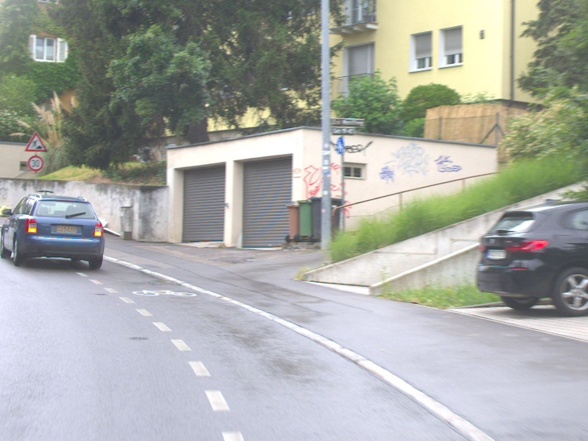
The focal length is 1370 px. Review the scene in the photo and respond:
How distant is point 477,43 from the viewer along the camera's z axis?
4690 cm

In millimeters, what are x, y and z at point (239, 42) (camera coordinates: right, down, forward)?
(-2027, -6546, 50861)

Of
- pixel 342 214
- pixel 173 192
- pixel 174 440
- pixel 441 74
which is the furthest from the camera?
pixel 441 74

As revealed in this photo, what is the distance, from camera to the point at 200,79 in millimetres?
40794

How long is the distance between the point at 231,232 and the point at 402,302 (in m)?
17.2

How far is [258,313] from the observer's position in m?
18.4

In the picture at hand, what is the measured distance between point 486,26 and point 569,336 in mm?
32975

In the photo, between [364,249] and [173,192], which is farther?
[173,192]

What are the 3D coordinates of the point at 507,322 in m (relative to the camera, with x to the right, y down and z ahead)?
(2.64, 1.25, 16.85)

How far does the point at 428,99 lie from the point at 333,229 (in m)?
12.4

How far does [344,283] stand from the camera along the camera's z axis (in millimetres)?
25689

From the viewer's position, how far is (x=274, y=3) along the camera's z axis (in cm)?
4643

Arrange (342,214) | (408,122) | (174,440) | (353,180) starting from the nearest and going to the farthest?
1. (174,440)
2. (342,214)
3. (353,180)
4. (408,122)

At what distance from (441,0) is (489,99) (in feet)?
21.6

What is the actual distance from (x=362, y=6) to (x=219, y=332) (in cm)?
3791

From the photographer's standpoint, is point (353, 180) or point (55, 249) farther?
point (353, 180)

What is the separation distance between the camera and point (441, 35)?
48.8 metres

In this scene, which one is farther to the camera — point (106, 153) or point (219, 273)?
point (106, 153)

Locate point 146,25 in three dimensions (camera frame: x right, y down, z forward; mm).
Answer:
(-4948, -6465, 45852)

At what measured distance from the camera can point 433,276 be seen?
22.3 m

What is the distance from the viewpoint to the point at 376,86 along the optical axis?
42791mm

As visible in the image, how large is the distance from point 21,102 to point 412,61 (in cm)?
2576

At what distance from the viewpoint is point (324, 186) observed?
33605 mm
